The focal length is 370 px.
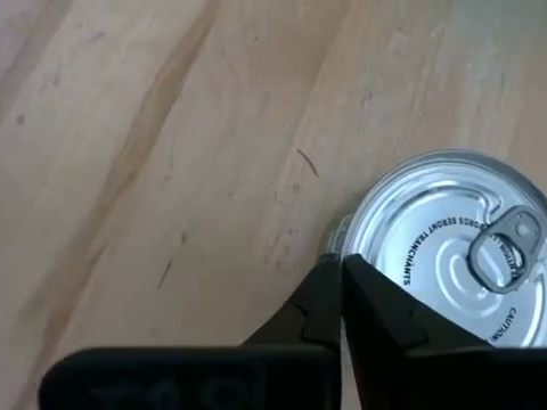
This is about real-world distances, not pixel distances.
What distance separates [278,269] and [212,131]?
56 mm

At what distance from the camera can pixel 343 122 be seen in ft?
0.48

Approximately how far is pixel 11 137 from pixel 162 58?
57mm

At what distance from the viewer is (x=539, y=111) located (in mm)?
163

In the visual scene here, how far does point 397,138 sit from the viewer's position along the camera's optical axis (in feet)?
0.49

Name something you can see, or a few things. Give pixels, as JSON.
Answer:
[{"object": "silver ring-pull can", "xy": [460, 268]}]

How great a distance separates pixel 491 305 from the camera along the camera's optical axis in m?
0.11

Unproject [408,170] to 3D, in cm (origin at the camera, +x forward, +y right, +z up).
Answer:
(11.0, 4.2, 1.1)

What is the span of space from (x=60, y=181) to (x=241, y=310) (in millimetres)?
75

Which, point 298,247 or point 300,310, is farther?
point 298,247

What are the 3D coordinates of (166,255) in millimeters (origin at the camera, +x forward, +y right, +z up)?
(131, -36, -18)

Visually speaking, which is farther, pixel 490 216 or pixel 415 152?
pixel 415 152

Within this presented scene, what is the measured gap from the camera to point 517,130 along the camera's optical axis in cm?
16.0

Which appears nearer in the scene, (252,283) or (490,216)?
(490,216)

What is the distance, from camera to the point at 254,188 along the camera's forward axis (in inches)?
5.45

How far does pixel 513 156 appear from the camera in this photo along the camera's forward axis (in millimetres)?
157

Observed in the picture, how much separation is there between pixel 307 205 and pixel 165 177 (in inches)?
2.06

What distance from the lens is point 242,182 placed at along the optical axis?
0.14m
